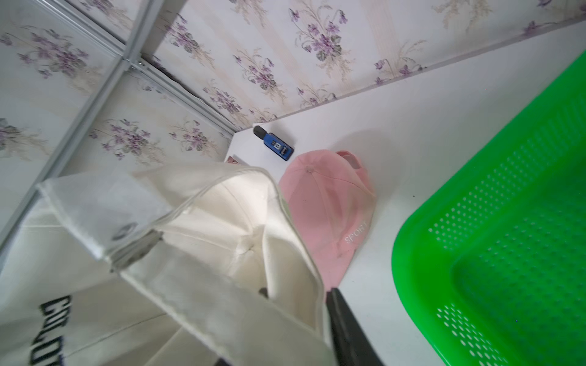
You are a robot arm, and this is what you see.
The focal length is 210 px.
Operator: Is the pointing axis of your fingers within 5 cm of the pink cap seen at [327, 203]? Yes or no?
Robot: No.
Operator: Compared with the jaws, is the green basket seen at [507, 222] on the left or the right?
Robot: Right.
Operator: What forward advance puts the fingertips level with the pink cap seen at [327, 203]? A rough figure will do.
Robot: 20 cm.
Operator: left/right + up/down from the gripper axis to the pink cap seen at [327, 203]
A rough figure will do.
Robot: 5 cm to the right, 8 cm down.
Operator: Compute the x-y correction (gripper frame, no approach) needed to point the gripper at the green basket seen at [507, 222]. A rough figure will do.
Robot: 24 cm to the right, 6 cm down.
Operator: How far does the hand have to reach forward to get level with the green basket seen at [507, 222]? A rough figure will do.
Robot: 13 cm.
